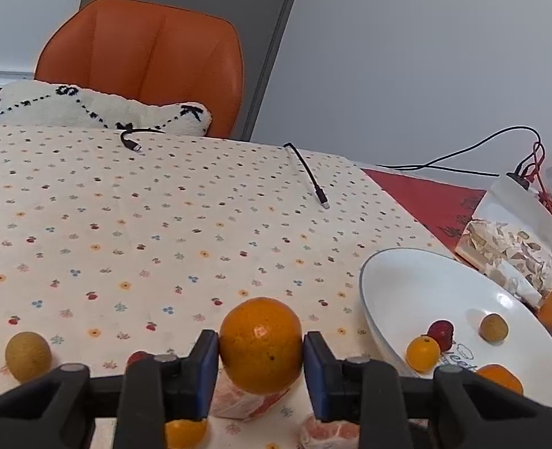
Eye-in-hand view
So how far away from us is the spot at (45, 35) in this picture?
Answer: 1.355 m.
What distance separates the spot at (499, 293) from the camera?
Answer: 0.374 m.
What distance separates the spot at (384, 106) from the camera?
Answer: 1.283 m.
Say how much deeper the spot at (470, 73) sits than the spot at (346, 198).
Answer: 0.440 m.
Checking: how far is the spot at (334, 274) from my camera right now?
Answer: 0.380 m.
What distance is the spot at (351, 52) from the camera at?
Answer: 1.410 m.
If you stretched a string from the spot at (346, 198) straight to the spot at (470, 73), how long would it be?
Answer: 0.717 m.
